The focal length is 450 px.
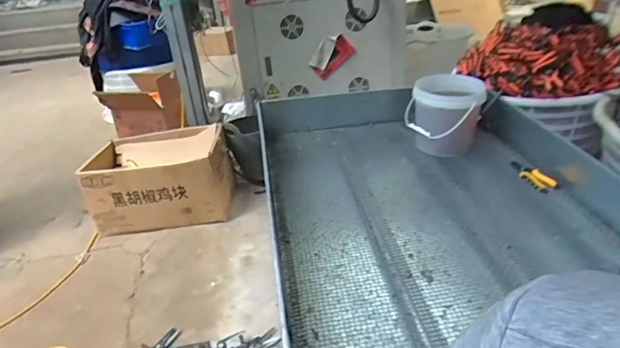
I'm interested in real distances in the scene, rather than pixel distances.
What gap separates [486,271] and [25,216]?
1732mm

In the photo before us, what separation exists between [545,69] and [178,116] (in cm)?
164.3

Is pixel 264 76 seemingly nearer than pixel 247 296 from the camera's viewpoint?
No

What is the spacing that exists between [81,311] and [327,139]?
0.929 metres

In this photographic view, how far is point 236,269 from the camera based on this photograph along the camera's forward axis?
137.3 cm

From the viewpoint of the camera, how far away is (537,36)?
69.09 inches

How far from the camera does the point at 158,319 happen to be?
1.210 m

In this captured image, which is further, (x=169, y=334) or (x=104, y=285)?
(x=104, y=285)

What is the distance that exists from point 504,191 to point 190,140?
1.137 m

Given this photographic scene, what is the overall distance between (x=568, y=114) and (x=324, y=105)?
0.847 meters

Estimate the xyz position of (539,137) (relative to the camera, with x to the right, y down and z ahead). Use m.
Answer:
(0.737, -0.118, 1.440)

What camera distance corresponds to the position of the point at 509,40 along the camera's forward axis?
1765 millimetres

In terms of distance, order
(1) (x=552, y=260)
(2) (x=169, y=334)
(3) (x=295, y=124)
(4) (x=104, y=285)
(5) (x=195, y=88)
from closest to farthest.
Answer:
(1) (x=552, y=260)
(2) (x=169, y=334)
(4) (x=104, y=285)
(3) (x=295, y=124)
(5) (x=195, y=88)

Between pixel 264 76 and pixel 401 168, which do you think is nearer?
pixel 401 168

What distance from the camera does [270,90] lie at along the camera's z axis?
6.613 ft

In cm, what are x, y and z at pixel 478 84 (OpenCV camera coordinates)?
(51.3, -27.2, 136.3)

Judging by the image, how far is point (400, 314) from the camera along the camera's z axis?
36.35 inches

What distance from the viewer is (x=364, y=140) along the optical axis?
1618 millimetres

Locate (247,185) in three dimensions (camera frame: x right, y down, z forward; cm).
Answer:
(-25.3, 4.8, 180.6)

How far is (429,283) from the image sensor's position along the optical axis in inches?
39.13

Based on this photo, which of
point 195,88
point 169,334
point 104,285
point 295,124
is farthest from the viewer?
point 195,88

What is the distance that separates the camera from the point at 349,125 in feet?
5.331

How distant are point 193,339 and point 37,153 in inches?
55.39
